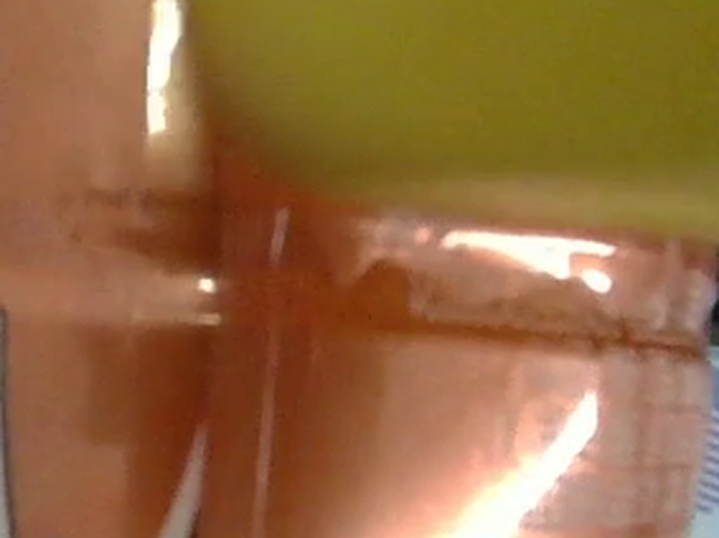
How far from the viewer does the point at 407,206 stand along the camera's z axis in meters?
0.051

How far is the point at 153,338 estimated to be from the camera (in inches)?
1.87

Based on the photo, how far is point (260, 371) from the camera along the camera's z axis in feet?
0.157

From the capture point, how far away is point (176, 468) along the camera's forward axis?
0.155ft

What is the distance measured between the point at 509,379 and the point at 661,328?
1.1cm

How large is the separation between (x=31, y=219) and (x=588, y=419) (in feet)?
0.100

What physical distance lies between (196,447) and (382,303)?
11mm

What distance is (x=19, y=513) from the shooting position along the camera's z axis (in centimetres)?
4.7

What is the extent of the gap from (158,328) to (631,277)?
25 mm

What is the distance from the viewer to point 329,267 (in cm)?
4.9

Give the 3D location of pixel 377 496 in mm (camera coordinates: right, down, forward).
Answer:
(1, 11, 49)

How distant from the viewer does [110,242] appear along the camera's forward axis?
0.048 metres

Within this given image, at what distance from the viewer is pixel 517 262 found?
52 mm

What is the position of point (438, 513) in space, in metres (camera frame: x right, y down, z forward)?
(0.004, 0.012, 0.051)

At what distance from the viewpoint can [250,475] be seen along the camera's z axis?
0.048 m

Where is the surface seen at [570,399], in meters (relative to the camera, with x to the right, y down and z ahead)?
(0.011, 0.007, 0.054)
